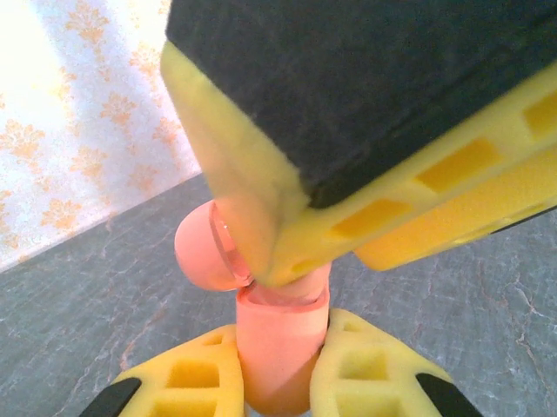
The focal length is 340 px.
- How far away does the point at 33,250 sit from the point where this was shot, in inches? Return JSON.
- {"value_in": 20.4}
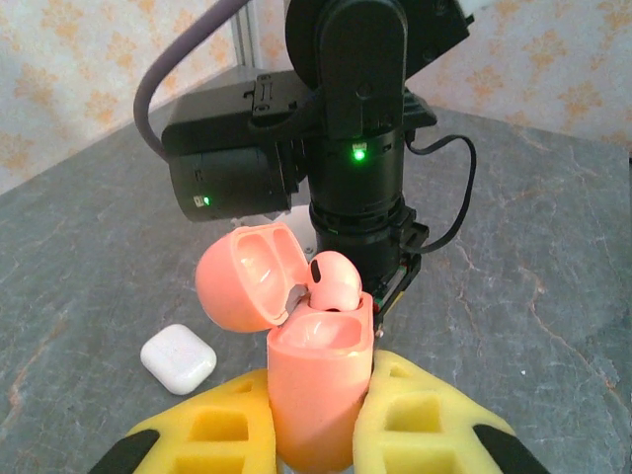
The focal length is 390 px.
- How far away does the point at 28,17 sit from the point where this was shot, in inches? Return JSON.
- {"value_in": 18.9}
